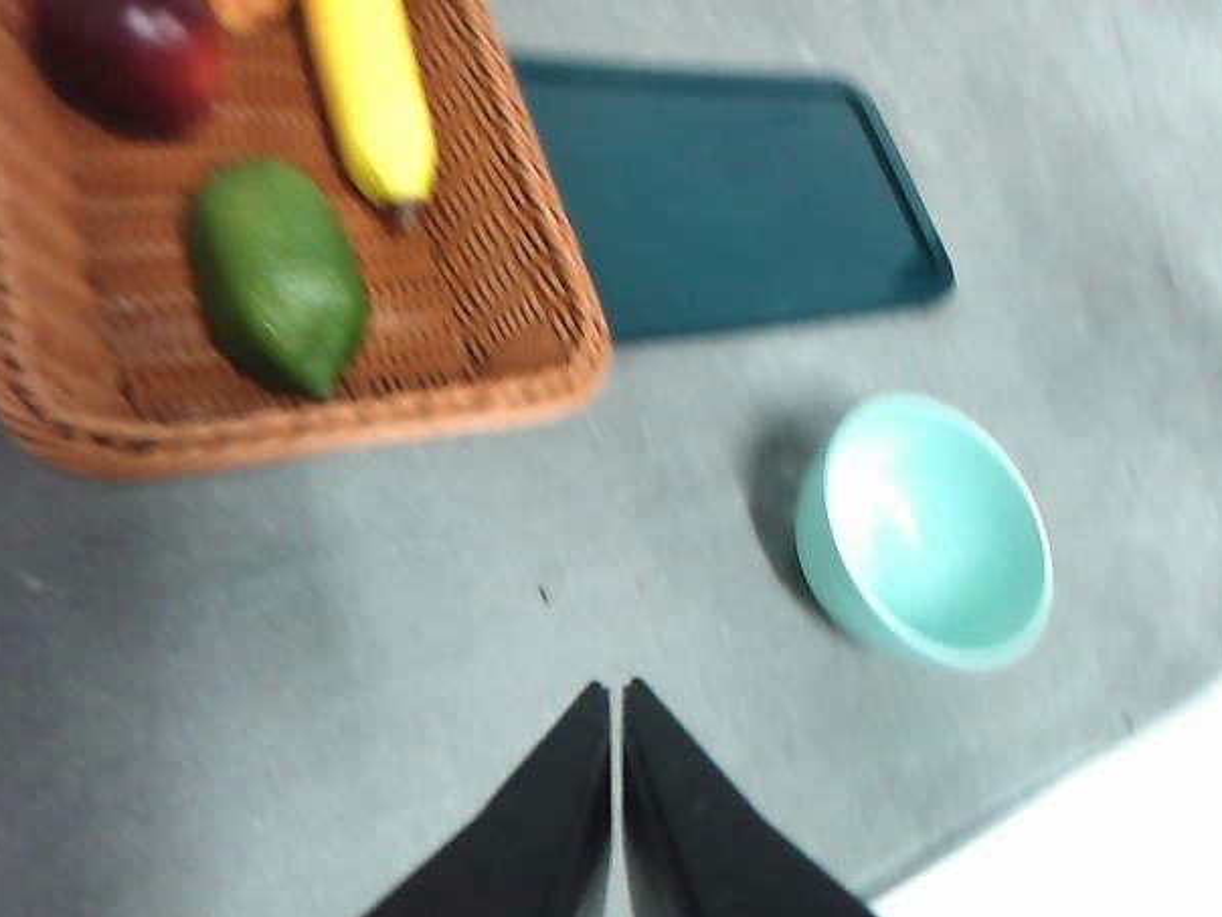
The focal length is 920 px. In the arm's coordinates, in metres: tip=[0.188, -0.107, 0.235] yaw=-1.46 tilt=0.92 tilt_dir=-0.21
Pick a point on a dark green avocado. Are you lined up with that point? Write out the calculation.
Dark green avocado: pixel (276, 278)
Spot straight below the gripper: (368, 873)
Error right in the image: about -0.062 m
Error up in the image: about 0.171 m
Image right, in the arm's axes = (cos(yaw), sin(yaw)) = (cos(-1.46), sin(-1.46)) = (0.111, -0.994)
Image up, in the arm's axes = (-sin(yaw), cos(yaw)) = (0.994, 0.111)
Move = error right * image right + error up * image up = -0.062 * (0.111, -0.994) + 0.171 * (0.994, 0.111) = (0.163, 0.081) m
Goal = tip + move = (0.188, -0.107) + (0.163, 0.081) = (0.351, -0.026) m
Distance to move = sqrt(0.163^2 + 0.081^2) = 0.182 m
Lined up (within 0.02 m)? 0.182 >= 0.02, so no
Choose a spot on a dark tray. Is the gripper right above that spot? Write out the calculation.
Dark tray: pixel (725, 193)
Spot straight below the gripper: (368, 873)
Error right in the image: about 0.145 m
Error up in the image: about 0.343 m
Image right, in the arm's axes = (cos(yaw), sin(yaw)) = (cos(-1.46), sin(-1.46)) = (0.111, -0.994)
Image up, in the arm's axes = (-sin(yaw), cos(yaw)) = (0.994, 0.111)
Move = error right * image right + error up * image up = 0.145 * (0.111, -0.994) + 0.343 * (0.994, 0.111) = (0.357, -0.106) m
Goal = tip + move = (0.188, -0.107) + (0.357, -0.106) = (0.545, -0.213) m
Distance to move = sqrt(0.357^2 + (-0.106)^2) = 0.372 m
Lined up (within 0.02 m)? 0.372 >= 0.02, so no
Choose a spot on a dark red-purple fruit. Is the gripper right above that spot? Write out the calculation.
Dark red-purple fruit: pixel (128, 51)
Spot straight below the gripper: (368, 873)
Error right in the image: about -0.122 m
Error up in the image: about 0.247 m
Image right, in the arm's axes = (cos(yaw), sin(yaw)) = (cos(-1.46), sin(-1.46)) = (0.111, -0.994)
Image up, in the arm's axes = (-sin(yaw), cos(yaw)) = (0.994, 0.111)
Move = error right * image right + error up * image up = -0.122 * (0.111, -0.994) + 0.247 * (0.994, 0.111) = (0.232, 0.149) m
Goal = tip + move = (0.188, -0.107) + (0.232, 0.149) = (0.420, 0.042) m
Distance to move = sqrt(0.232^2 + 0.149^2) = 0.276 m
Lined up (within 0.02 m)? 0.276 >= 0.02, so no
